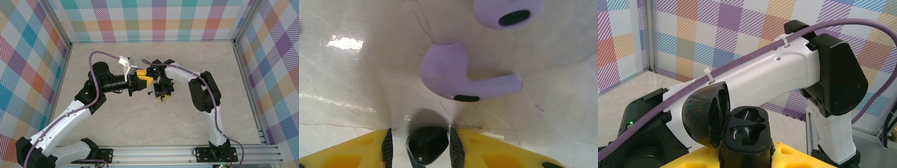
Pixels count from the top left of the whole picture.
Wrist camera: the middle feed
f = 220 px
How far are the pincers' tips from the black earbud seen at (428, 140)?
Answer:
0.6 centimeters
